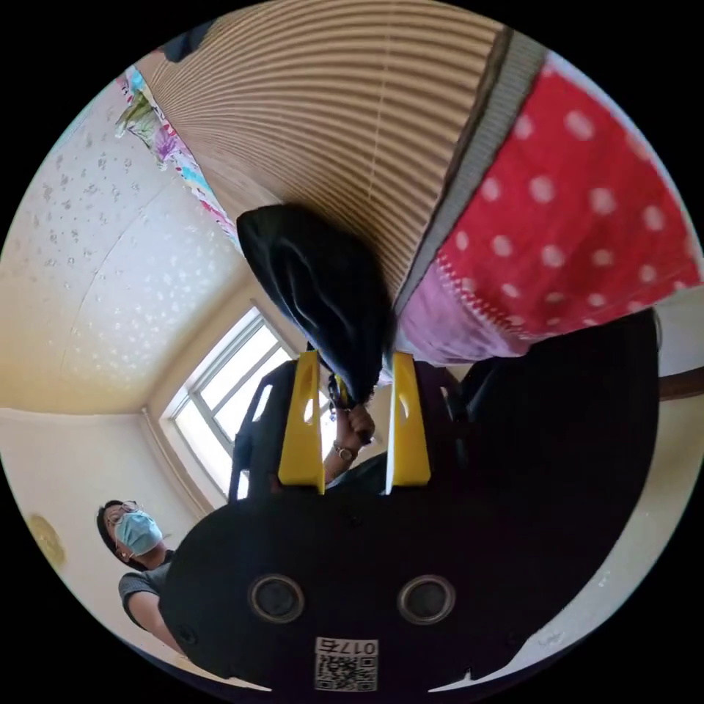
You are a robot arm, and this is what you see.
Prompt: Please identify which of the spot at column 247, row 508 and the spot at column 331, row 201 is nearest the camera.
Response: spot at column 247, row 508

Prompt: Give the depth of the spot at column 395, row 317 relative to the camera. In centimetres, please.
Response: 16.0

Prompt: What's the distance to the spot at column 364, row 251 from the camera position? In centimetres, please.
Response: 11.5

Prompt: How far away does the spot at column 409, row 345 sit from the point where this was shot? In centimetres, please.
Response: 16.8

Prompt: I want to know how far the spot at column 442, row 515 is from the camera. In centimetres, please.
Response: 4.3

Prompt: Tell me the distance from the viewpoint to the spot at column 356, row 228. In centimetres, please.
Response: 10.6

